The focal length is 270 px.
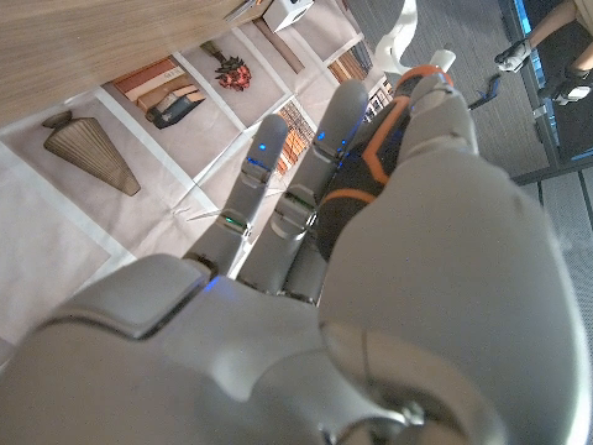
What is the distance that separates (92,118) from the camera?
43.5 centimetres

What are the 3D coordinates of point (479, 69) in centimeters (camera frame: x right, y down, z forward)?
(110.4, -84.5, 163.1)

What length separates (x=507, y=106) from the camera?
1.731 m

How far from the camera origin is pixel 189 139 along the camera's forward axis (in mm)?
519

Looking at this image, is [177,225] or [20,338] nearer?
[20,338]

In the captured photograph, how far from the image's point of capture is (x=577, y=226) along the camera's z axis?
1.456 metres

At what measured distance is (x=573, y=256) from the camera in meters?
1.368

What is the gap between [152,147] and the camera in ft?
1.565

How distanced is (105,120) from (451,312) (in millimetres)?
537

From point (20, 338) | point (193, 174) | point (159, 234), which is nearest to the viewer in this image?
point (20, 338)

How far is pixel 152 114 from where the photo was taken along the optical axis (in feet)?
1.603

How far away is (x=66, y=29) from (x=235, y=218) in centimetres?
34.8

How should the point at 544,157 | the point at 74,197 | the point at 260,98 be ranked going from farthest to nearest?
the point at 544,157
the point at 260,98
the point at 74,197

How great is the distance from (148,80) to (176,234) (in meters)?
0.253

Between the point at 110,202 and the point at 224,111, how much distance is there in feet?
0.892

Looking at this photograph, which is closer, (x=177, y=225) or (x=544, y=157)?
(x=177, y=225)

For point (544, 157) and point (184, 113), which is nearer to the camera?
point (184, 113)

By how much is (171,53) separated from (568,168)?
2323mm

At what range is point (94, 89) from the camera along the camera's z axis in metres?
0.447

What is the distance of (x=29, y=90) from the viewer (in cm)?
34.9

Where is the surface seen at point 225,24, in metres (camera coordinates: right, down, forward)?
(-0.149, -0.388, 0.603)

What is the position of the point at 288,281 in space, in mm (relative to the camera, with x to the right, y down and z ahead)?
(-3, 23, 118)

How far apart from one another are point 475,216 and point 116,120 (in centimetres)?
53.4
